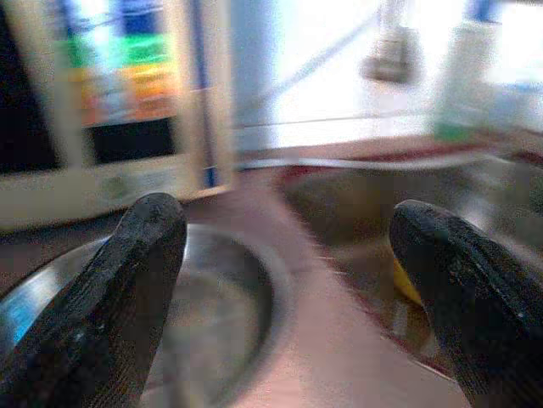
Prompt: Estimate how far point (247, 354) lies from point (445, 226) in the physical scene. Give it in inches. Roughly is fine.
Response: ~6 inches

Prompt: Say whether point (533, 318) sits closer to the lens than point (6, 234) does.
Response: Yes

Prompt: Report the depth difference of point (316, 382) with respect to point (453, 311). Give it in inches. Roughly is fine.
Response: ~4 inches

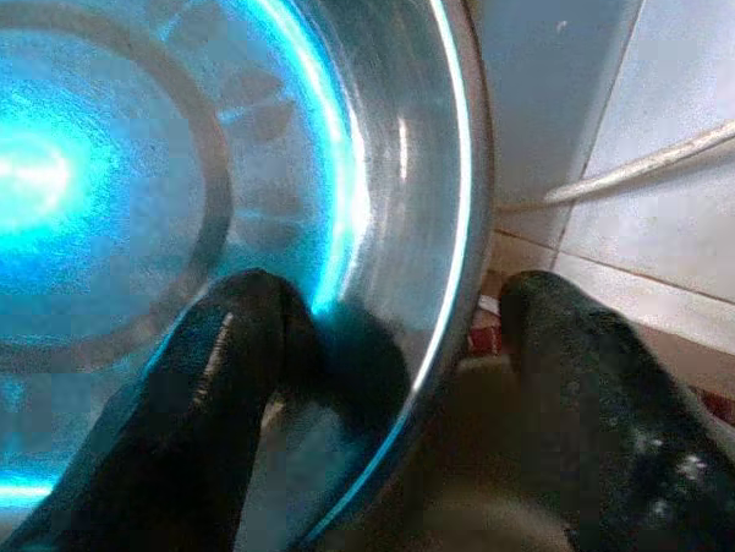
Prompt: Estimate how far point (650, 142) lies from point (195, 529) in the physical scene. Give it in inches. Roughly is fine.
Response: ~15 inches

Prompt: Say whether point (650, 142) sits closer to the lens than point (195, 529) does.
Response: No

